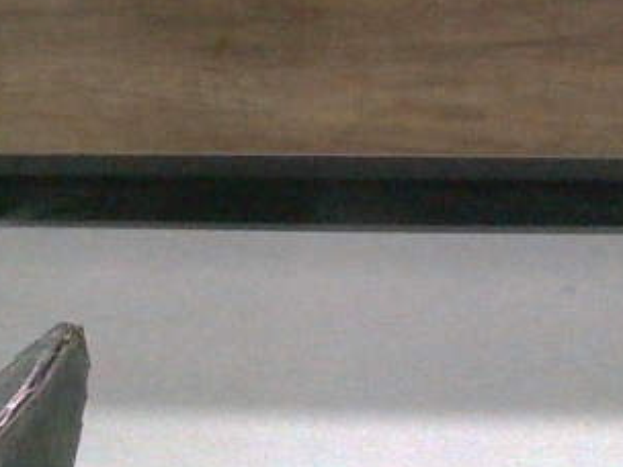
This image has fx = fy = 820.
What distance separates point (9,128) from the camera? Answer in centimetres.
94.2 centimetres.
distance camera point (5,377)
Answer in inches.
3.5 inches.
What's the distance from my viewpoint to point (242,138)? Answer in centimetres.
92.6 centimetres.
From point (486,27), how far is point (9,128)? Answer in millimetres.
548 millimetres.
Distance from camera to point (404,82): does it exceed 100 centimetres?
No.
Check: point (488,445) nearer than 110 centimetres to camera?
Yes.
